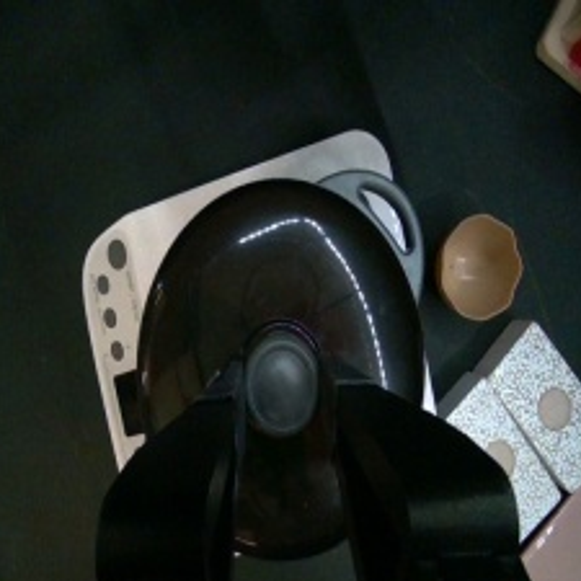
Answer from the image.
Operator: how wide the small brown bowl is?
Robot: 4.6 centimeters
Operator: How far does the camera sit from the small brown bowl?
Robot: 24.0 centimeters
